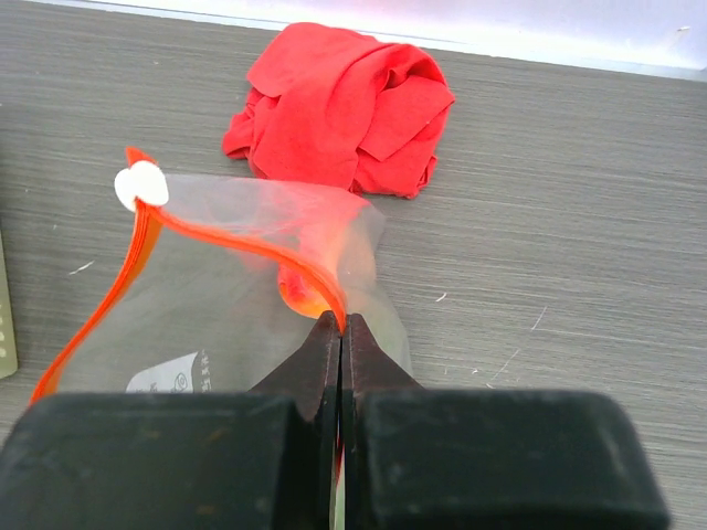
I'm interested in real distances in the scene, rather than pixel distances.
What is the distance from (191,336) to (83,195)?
0.19 m

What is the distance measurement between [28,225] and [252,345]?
260 mm

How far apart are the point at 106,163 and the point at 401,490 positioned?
507 mm

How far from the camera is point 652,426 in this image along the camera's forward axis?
36.8 cm

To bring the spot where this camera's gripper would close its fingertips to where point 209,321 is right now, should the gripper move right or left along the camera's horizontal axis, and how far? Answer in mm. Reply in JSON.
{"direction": "left", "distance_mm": 122}

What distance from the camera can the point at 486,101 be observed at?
1.596ft

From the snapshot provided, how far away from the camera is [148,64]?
497 mm

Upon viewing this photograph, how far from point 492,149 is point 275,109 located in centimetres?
23.7

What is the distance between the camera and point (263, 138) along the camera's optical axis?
0.38m

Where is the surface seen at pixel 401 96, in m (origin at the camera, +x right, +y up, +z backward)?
(0.048, 0.153, -0.382)

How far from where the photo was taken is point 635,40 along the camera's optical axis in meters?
0.50

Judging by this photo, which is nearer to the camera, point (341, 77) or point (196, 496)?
point (196, 496)

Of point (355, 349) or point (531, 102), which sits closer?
point (355, 349)

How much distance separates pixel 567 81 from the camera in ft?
1.64

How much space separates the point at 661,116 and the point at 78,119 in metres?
0.65

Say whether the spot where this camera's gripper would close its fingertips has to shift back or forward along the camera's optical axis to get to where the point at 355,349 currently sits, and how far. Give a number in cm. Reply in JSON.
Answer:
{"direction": "back", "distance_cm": 4.3}

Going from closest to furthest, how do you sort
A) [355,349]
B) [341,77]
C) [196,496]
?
[196,496]
[355,349]
[341,77]

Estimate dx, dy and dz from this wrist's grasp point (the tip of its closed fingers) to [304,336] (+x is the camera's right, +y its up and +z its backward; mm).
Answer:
(-36, -41, -237)

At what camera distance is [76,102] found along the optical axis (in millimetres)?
477

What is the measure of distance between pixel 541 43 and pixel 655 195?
0.22 metres

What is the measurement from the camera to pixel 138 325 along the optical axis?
38.8 cm

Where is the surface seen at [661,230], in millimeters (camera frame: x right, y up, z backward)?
(318, 40, -435)

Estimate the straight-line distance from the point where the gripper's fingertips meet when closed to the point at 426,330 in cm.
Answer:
25.9

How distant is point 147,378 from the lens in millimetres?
372

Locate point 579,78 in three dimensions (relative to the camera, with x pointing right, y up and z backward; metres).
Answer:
(0.270, 0.223, -0.501)

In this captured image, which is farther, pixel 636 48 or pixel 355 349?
pixel 636 48

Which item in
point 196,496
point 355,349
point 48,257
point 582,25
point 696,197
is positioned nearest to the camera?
point 196,496
